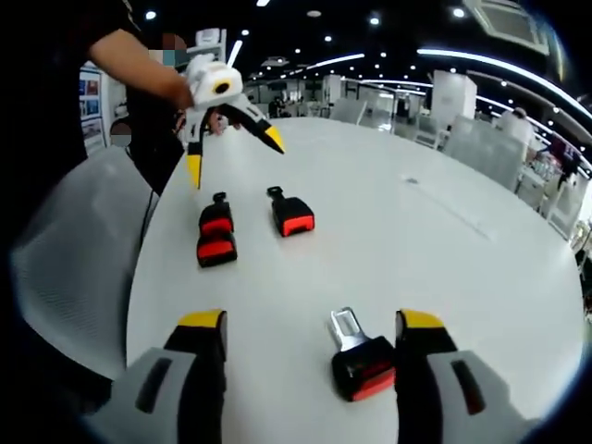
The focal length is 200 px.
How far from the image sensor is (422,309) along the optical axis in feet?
0.562

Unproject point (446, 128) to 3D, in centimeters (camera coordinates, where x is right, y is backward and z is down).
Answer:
(330.3, -315.4, -225.5)

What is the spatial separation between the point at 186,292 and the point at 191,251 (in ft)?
0.239

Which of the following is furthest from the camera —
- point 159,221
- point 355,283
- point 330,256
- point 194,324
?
point 159,221

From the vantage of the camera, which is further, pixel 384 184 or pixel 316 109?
pixel 316 109

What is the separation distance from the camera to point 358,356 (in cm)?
11.5

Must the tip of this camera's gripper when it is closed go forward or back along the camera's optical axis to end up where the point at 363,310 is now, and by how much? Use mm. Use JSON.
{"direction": "forward", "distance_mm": 53}

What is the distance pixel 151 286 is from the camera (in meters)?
0.189

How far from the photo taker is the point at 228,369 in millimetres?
127

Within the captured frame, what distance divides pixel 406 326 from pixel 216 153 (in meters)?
0.776

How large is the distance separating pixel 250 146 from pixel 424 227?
0.672m

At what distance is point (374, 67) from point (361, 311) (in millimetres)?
6933

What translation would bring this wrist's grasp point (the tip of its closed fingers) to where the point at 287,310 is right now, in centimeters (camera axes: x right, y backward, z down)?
(-1.9, -5.6, 2.2)

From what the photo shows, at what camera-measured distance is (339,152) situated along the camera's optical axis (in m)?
0.616

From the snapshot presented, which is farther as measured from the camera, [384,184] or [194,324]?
[384,184]

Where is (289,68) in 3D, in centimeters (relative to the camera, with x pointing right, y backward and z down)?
(-44.4, -486.4, -515.8)

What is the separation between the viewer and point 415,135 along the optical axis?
2.451m

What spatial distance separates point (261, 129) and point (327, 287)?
243 millimetres

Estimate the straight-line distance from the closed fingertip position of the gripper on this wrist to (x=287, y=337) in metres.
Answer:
0.054

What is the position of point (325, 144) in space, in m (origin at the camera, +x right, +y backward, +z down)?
(0.087, -0.701, -0.312)

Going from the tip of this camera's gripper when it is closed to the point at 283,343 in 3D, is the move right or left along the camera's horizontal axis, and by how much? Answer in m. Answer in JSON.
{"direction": "left", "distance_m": 0.021}

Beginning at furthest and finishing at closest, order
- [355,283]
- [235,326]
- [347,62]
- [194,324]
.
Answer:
[347,62] → [355,283] → [235,326] → [194,324]

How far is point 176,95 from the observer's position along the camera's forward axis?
8.41 inches

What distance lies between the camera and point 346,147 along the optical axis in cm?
67.8

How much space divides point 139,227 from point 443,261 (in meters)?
0.539

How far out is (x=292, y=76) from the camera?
201.88 inches
